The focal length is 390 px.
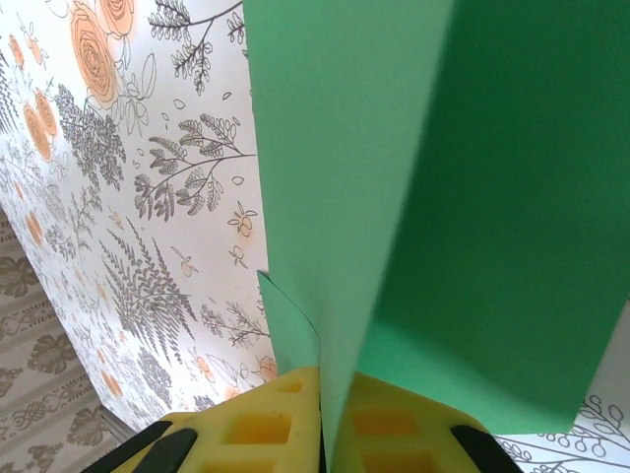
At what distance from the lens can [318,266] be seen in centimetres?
11.6

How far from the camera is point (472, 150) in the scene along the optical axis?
0.239 ft

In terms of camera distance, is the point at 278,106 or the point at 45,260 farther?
the point at 45,260

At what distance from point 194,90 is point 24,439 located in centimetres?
72.4

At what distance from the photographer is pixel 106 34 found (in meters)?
0.155

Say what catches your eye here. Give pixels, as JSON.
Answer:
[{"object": "paper", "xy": [394, 177]}]

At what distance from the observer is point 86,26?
164 millimetres

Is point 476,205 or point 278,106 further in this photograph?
point 278,106

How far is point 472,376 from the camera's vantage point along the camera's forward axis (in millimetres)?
90

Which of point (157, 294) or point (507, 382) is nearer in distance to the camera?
point (507, 382)

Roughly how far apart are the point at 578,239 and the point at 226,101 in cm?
10.0

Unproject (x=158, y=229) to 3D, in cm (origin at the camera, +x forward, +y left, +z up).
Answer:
(19.1, 7.9, 0.4)

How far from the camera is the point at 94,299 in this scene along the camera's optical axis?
1.149ft

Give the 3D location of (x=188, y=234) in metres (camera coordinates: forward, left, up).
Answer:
(0.171, 0.058, 0.001)

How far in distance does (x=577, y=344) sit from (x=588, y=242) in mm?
22

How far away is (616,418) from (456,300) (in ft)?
0.121

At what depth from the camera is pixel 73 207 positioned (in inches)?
11.24

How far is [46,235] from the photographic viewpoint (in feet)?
1.282
